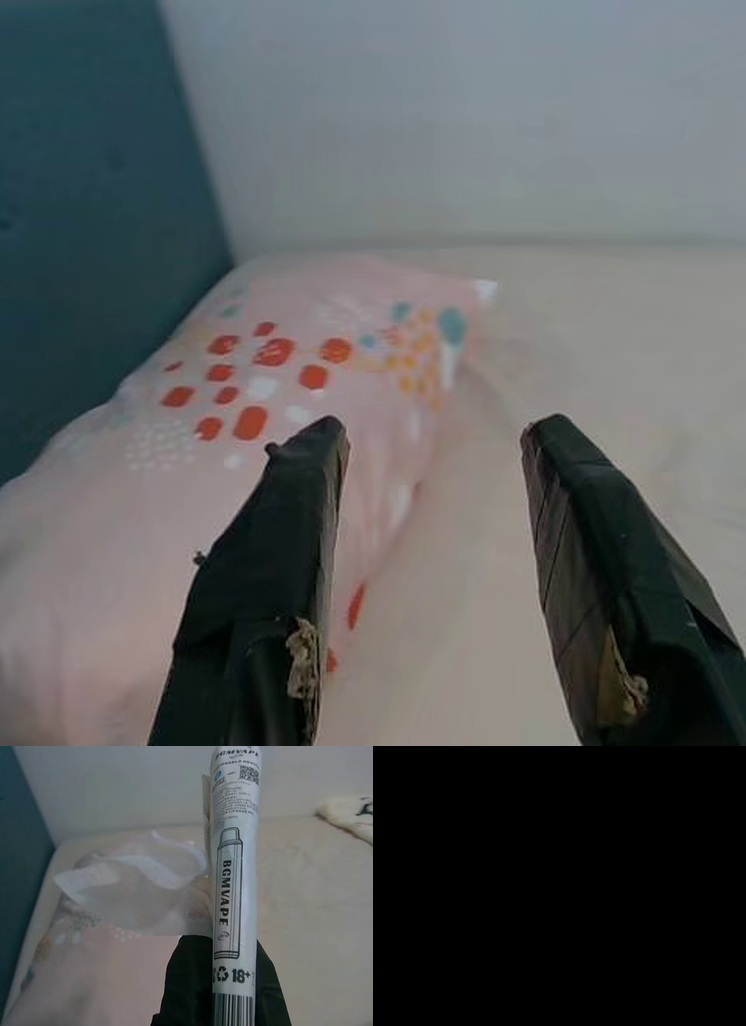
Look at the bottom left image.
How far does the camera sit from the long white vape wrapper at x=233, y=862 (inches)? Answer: around 2.9 inches
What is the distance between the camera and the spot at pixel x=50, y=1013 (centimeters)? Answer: around 31.6 centimeters
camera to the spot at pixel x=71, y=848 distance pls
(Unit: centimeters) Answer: around 87.1 centimeters
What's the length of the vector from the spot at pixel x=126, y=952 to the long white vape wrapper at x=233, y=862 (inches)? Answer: around 13.3 inches
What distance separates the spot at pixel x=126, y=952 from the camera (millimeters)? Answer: around 372 millimeters
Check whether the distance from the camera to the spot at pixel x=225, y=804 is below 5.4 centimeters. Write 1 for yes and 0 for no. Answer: 0
